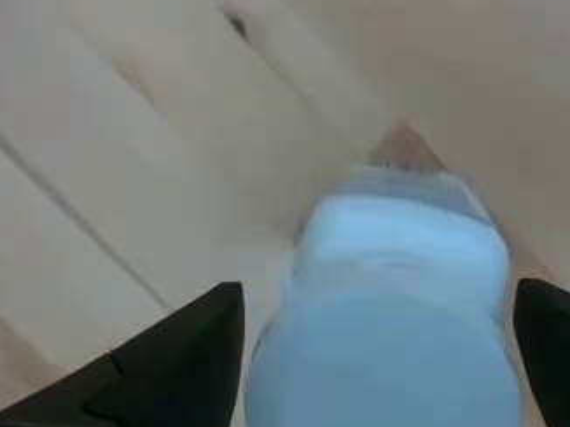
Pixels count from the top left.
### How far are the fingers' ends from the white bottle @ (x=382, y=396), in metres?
0.034 metres

